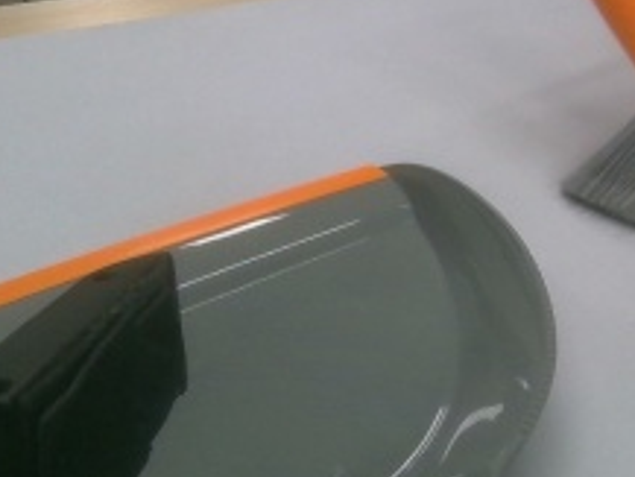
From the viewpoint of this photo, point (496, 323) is 0.211 m away.
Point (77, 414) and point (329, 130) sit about 0.242 m from each other.
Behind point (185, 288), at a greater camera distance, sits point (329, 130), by 0.078 m.
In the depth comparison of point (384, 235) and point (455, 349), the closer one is point (455, 349).
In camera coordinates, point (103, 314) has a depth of 0.078 m.
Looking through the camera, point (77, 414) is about 0.069 m away.
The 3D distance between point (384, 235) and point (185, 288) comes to 0.075 m.
